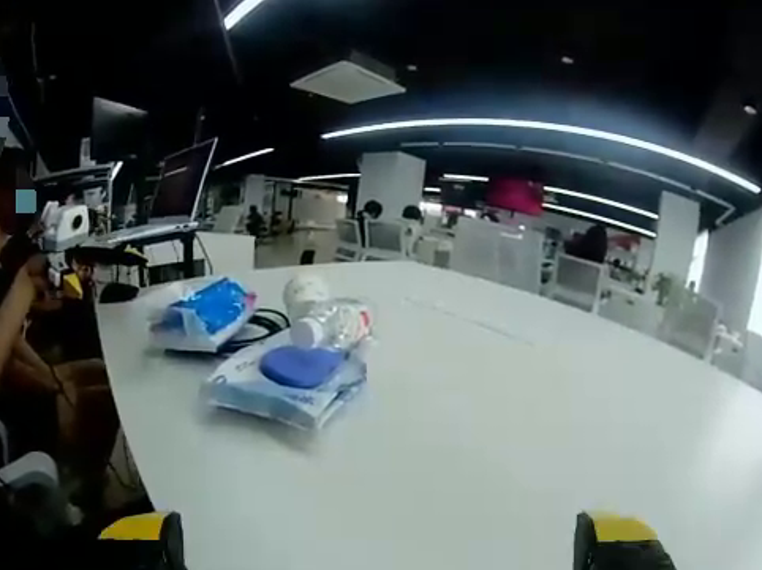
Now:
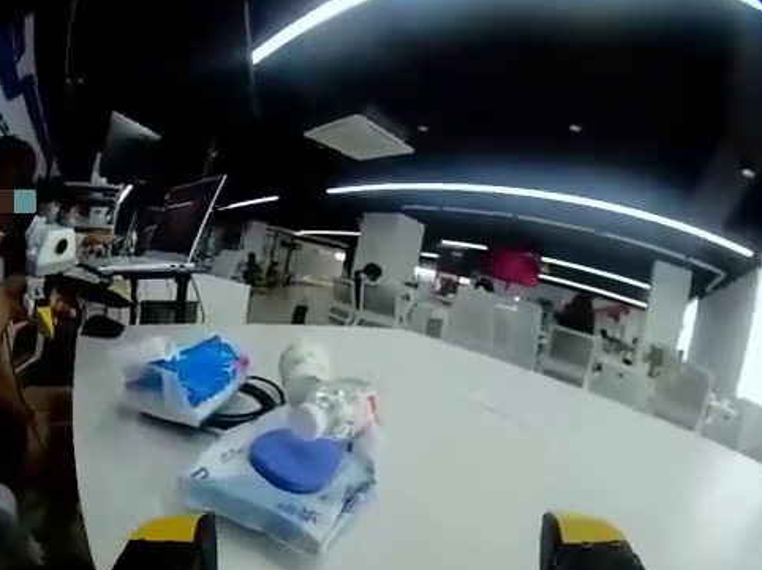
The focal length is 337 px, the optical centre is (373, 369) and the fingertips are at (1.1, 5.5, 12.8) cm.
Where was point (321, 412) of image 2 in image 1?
[317, 325]
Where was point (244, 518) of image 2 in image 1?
[254, 408]
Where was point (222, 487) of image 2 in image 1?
[237, 386]
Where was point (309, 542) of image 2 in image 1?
[306, 418]
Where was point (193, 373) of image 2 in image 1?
[208, 309]
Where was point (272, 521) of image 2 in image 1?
[277, 406]
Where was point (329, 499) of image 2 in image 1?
[325, 390]
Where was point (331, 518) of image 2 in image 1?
[325, 401]
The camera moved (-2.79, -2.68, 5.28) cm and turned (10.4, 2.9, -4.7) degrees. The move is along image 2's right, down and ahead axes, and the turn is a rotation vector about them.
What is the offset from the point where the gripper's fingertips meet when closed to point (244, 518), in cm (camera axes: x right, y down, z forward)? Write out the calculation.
In image 1: (254, 408)
Lens distortion: too large to triangulate
Depth by eye: about 18.5 cm
Right of the camera: about -8.1 cm
Down from the camera: about 9.4 cm
From the fingertips = (right, down, depth) - fingertips = (-8.1, 9.4, 18.5) - (1.1, 5.5, 12.8) = (-9.2, 3.9, 5.7) cm
Would the fingertips close on that exact spot? no
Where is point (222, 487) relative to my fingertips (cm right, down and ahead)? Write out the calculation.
In image 1: (237, 386)
Lens distortion: too large to triangulate
Depth by eye: about 19.7 cm
Right of the camera: about -10.0 cm
Down from the camera: about 7.8 cm
From the fingertips = (right, down, depth) - fingertips = (-10.0, 7.8, 19.7) - (1.1, 5.5, 12.8) = (-11.1, 2.3, 6.9) cm
Would the fingertips close on that exact spot? no
